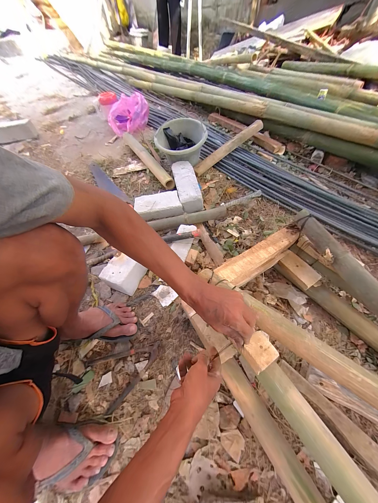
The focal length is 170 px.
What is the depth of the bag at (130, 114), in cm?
118.2
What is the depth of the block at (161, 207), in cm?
78.4
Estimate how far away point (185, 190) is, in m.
0.78
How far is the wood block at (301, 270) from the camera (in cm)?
56.7
